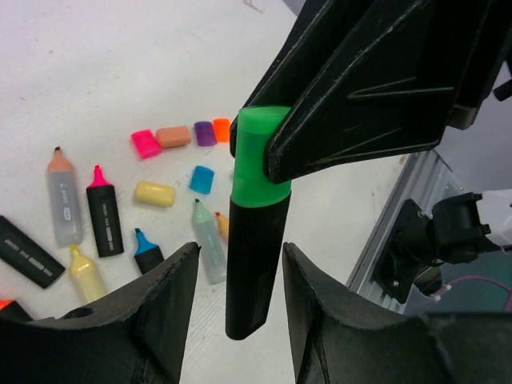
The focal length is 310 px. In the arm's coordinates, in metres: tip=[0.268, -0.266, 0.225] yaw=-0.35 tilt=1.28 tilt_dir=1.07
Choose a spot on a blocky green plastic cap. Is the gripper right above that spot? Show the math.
Blocky green plastic cap: pixel (254, 191)
Spot straight below the gripper: (243, 246)
Error right in the picture ≈ -0.016 m, ignoring height (the point only appears right of the landing spot because of the viewpoint)
Error up in the picture ≈ 0.008 m
Picture right, in the arm's axes = (cos(yaw), sin(yaw)) = (cos(-0.35), sin(-0.35)) = (0.939, -0.343)
Picture up, in the arm's axes = (-sin(yaw), cos(yaw)) = (0.343, 0.939)
Move = error right * picture right + error up * picture up = -0.016 * (0.939, -0.343) + 0.008 * (0.343, 0.939) = (-0.012, 0.013) m
Goal = tip + move = (0.268, -0.266) + (-0.012, 0.013) = (0.256, -0.253) m
Distance to move = sqrt((-0.012)^2 + 0.013^2) = 0.018 m
Lined up (within 0.02 m)? 0.018 < 0.02, so yes
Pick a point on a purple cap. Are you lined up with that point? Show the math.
Purple cap: pixel (203, 128)
Spot straight below the gripper: (243, 246)
Error right in the picture ≈ 0.033 m, ignoring height (the point only appears left of the landing spot because of the viewpoint)
Error up in the picture ≈ 0.207 m
Picture right, in the arm's axes = (cos(yaw), sin(yaw)) = (cos(-0.35), sin(-0.35)) = (0.939, -0.343)
Picture up, in the arm's axes = (-sin(yaw), cos(yaw)) = (0.343, 0.939)
Move = error right * picture right + error up * picture up = 0.033 * (0.939, -0.343) + 0.207 * (0.343, 0.939) = (0.102, 0.183) m
Goal = tip + move = (0.268, -0.266) + (0.102, 0.183) = (0.370, -0.083) m
Distance to move = sqrt(0.102^2 + 0.183^2) = 0.210 m
Lined up (within 0.02 m)? 0.210 >= 0.02, so no
